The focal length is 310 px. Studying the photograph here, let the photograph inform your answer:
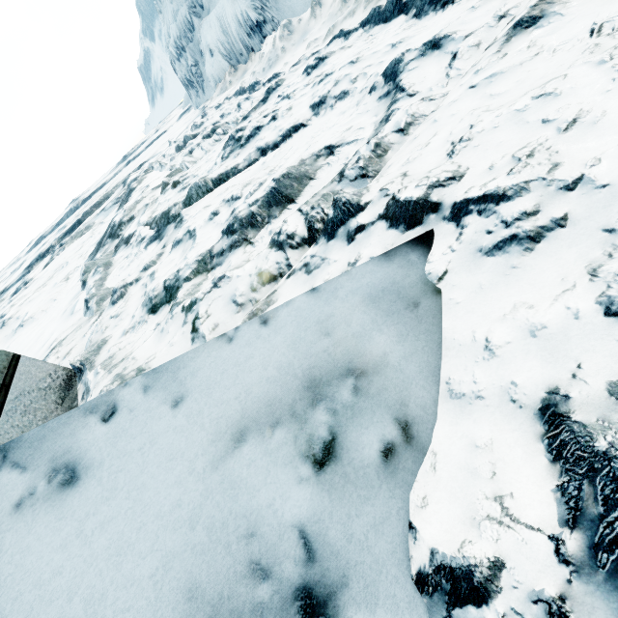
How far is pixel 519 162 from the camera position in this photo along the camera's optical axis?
66.5 inches

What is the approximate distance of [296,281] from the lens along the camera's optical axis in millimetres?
2350

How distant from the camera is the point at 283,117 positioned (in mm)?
5320

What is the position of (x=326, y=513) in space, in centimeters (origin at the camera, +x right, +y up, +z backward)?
(6, -72, -108)

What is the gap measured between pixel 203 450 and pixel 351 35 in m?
8.61

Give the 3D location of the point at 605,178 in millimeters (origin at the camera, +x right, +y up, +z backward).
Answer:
(1372, 605, -1428)

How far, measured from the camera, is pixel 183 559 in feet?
3.57

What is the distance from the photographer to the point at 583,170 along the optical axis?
150cm

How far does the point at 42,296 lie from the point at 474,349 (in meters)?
10.5

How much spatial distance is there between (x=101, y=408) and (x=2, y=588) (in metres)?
0.68

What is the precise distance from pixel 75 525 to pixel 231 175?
5103mm

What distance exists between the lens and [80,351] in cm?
424

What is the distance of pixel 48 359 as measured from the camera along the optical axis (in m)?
4.51

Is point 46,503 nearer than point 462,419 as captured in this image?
No

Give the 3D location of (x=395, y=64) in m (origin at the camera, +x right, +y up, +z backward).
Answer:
(1.02, 2.88, -3.63)

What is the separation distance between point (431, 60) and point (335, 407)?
396cm

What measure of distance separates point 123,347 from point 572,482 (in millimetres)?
3944

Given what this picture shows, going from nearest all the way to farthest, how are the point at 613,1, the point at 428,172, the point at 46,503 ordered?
the point at 46,503 < the point at 428,172 < the point at 613,1

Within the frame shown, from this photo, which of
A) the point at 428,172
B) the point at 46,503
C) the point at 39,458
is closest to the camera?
the point at 46,503

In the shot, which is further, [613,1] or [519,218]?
[613,1]

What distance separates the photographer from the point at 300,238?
270cm

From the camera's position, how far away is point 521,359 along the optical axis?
1.20 metres

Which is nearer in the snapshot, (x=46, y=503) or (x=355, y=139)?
(x=46, y=503)
